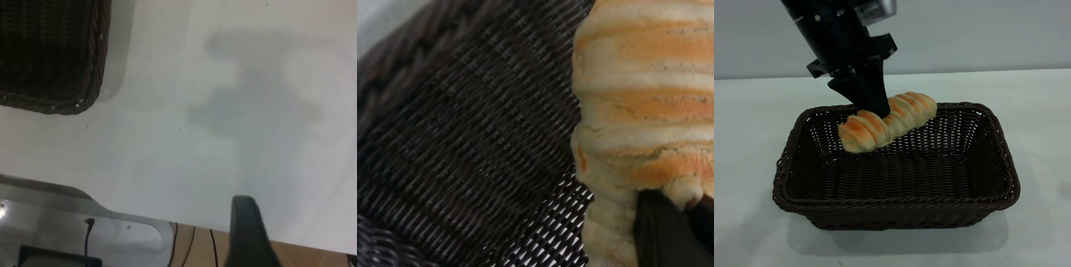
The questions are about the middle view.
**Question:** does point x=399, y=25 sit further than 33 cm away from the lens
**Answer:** No

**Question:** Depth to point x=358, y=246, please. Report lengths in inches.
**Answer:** Depth: 9.4 in.

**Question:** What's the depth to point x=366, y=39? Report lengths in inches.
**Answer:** Point x=366, y=39 sits about 8.4 in away.

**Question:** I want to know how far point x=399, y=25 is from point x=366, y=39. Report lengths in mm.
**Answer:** 22 mm

